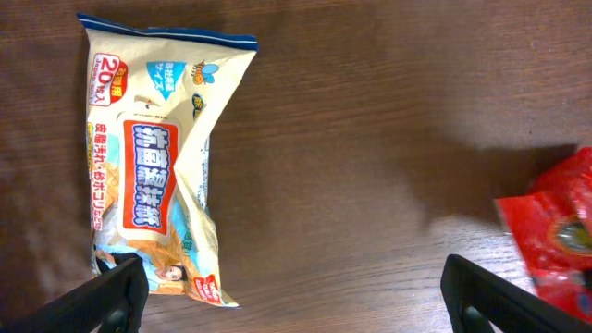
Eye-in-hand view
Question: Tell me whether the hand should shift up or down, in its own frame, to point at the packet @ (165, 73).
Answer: Shift up.

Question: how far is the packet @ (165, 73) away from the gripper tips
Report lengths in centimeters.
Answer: About 17.1 cm straight-line.

